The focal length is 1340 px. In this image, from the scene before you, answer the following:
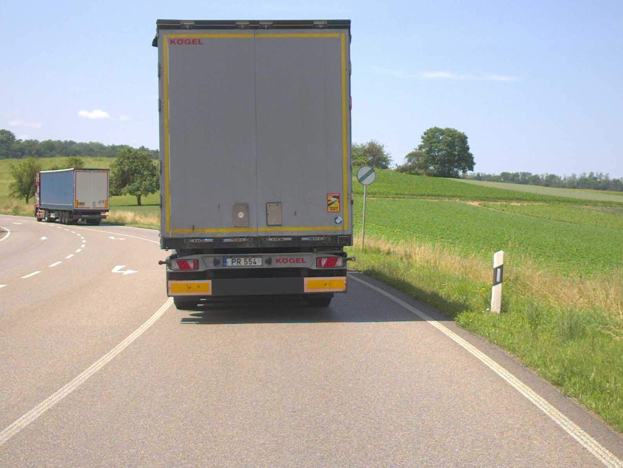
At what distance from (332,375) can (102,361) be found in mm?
2553

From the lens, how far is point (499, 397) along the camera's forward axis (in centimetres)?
1105

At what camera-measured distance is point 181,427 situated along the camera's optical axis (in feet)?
31.3

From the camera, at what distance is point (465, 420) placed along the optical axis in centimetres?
979

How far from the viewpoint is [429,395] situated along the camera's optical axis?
36.1ft

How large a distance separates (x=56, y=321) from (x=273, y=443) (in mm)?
10125

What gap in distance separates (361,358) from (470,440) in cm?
471

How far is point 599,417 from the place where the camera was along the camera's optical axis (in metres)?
10.1

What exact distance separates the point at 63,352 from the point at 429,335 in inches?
173

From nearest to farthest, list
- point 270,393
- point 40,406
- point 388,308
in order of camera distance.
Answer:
point 40,406, point 270,393, point 388,308

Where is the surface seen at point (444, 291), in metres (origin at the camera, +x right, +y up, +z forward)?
(2.20, -0.94, 22.02)

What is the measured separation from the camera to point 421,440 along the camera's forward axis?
9.04 metres

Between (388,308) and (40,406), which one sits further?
(388,308)

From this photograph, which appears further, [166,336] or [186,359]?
[166,336]

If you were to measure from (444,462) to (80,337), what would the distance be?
858 centimetres

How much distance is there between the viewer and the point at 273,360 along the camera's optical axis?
1355cm

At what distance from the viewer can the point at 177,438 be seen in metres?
8.97

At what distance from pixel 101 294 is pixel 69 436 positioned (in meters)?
15.2

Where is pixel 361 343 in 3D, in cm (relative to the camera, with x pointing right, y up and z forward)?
(57, -124, 1530)

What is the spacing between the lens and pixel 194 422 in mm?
9703

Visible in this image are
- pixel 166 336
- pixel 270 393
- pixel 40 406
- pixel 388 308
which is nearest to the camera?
pixel 40 406

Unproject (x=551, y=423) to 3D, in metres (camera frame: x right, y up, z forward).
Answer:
(1.74, -1.36, 9.68)

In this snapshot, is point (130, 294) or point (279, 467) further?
point (130, 294)
